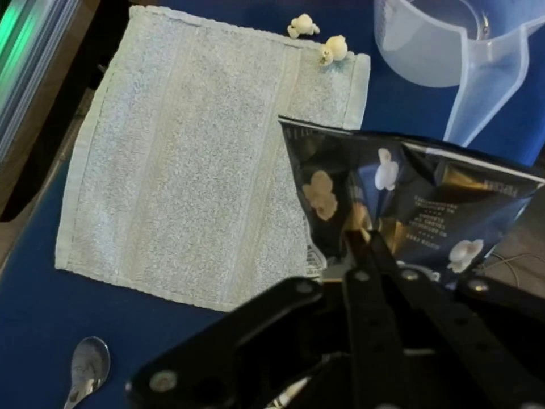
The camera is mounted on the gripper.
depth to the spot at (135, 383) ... 9 cm
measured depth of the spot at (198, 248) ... 34 cm
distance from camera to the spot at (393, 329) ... 9 cm
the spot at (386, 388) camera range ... 7 cm
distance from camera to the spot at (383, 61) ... 34 cm
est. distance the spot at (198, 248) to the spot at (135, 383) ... 26 cm
